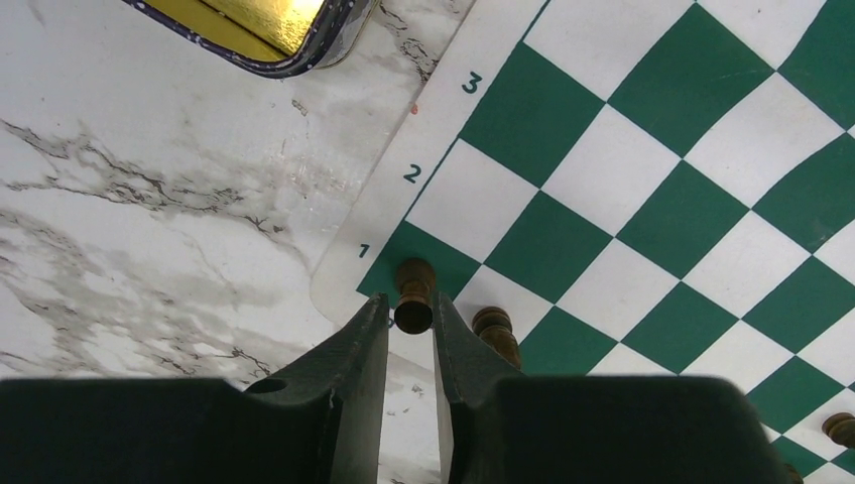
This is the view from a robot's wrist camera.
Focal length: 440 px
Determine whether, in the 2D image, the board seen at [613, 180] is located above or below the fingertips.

above

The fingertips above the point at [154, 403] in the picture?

yes

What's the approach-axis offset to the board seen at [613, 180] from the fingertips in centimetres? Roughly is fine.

4 cm

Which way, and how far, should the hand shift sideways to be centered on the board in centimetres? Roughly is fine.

right 7 cm

